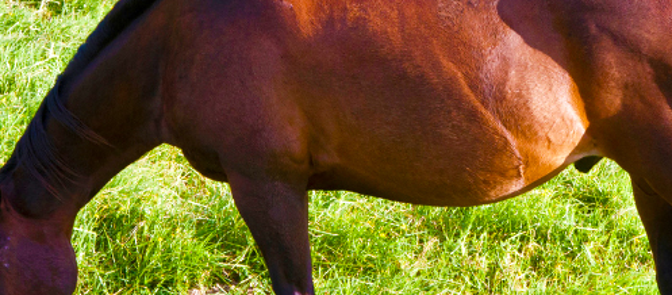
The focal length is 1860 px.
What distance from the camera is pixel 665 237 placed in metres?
7.01

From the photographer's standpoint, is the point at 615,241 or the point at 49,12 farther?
the point at 49,12

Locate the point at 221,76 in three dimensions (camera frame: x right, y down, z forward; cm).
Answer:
(-36, -22, 588)

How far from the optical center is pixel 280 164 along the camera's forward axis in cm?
603

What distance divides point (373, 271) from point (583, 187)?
1489mm

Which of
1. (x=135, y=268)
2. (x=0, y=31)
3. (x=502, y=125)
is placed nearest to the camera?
(x=502, y=125)

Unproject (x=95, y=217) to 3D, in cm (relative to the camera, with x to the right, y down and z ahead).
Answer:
(-108, 31, 846)

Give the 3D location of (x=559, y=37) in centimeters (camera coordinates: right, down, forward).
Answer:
(70, -35, 582)

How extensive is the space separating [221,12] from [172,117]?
0.43 metres

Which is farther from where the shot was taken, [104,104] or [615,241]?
[615,241]

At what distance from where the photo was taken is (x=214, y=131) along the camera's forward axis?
5.97 meters

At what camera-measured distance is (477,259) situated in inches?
330

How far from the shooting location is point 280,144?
5.96 metres

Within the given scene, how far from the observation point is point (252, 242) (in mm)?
8575

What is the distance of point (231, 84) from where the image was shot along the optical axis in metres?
5.86

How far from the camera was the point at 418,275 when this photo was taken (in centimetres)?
820

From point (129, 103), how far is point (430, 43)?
3.75ft

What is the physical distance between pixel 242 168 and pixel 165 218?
2.62 m

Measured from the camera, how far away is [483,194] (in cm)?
621

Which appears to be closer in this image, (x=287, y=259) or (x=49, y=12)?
(x=287, y=259)

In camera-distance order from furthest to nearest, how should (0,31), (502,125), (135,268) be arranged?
(0,31)
(135,268)
(502,125)

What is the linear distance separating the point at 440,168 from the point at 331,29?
0.58m

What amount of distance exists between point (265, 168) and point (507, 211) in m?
2.86
